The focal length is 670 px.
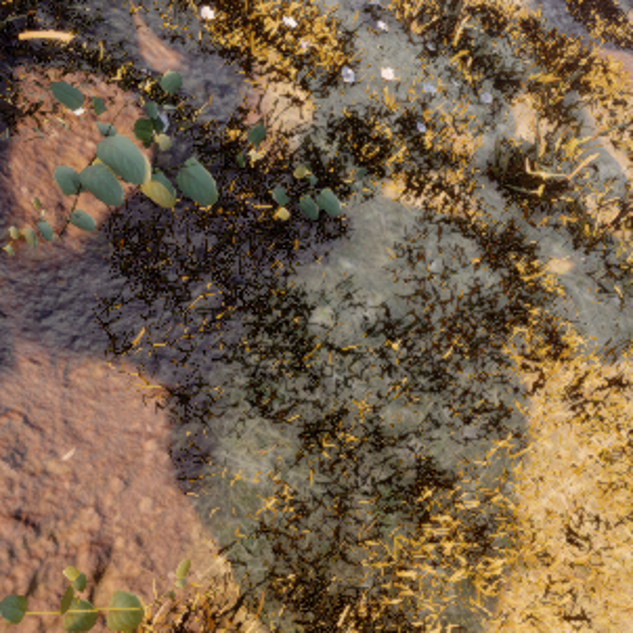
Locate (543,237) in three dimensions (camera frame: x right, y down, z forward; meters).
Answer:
(4.10, -1.37, 11.89)

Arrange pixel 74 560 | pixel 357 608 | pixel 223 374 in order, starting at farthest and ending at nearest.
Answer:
pixel 223 374, pixel 357 608, pixel 74 560

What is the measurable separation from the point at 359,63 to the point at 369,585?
896 centimetres

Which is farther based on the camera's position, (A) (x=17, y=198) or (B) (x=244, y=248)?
(B) (x=244, y=248)

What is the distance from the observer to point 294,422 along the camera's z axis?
8.40 metres

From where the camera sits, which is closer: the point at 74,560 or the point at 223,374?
the point at 74,560

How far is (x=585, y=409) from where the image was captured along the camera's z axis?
9675 millimetres

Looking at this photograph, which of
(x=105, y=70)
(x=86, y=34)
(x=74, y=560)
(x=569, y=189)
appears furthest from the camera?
(x=569, y=189)

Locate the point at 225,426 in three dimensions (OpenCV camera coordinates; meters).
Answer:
(-1.07, 1.35, 8.08)

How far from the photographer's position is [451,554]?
26.1 feet

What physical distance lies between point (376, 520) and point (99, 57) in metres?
7.12

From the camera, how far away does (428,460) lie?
832 cm

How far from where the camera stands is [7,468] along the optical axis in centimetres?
668

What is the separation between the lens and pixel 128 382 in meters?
7.81

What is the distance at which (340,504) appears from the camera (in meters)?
7.75

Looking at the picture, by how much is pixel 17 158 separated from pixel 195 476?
178 inches

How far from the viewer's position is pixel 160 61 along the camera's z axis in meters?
10.8

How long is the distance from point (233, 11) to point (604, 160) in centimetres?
830

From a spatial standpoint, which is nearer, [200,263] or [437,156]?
[200,263]

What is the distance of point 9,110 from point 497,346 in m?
7.09

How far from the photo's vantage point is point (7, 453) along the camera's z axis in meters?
6.76

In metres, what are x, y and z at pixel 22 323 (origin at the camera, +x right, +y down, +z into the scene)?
(-3.31, 0.11, 7.80)

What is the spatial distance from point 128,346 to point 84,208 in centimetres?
215
